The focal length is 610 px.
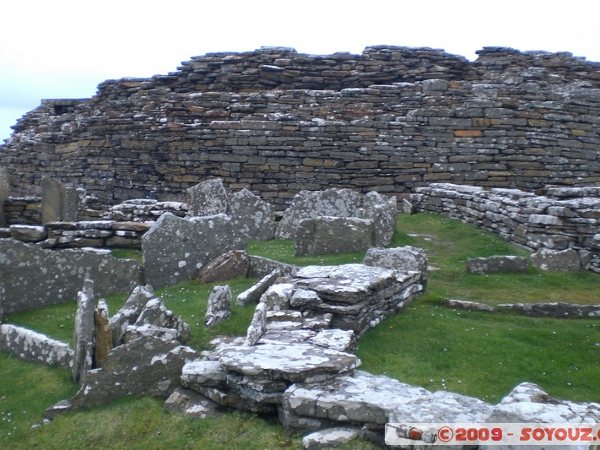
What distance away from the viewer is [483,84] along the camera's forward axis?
19.8 meters

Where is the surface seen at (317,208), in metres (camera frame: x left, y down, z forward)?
(-0.38, -0.36, 13.00)

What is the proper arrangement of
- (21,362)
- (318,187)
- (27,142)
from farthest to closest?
(27,142)
(318,187)
(21,362)

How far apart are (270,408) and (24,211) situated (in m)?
11.4

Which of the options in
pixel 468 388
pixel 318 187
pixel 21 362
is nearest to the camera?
pixel 468 388

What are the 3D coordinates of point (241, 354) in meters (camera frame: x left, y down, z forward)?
(0.51, 1.14, 5.41)

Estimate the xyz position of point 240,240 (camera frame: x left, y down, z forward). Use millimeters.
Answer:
(933, 240, 9712)

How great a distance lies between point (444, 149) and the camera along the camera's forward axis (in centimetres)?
1837

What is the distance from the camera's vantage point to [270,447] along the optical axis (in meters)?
4.69

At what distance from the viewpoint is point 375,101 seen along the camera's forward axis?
19.5 meters

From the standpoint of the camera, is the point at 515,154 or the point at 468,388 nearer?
the point at 468,388

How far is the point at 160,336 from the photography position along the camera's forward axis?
242 inches

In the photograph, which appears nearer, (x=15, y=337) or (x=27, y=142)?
(x=15, y=337)

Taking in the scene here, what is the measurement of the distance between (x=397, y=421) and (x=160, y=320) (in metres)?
2.99

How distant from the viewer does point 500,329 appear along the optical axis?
23.5ft

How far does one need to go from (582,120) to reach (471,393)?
16348mm

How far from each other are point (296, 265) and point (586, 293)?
425cm

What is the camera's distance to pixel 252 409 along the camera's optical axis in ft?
16.8

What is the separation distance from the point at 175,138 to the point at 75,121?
462cm

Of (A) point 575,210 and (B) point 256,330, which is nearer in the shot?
(B) point 256,330

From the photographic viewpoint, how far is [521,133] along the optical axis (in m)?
18.6

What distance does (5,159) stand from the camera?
74.9 ft

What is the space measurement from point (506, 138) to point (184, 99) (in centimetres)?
1030
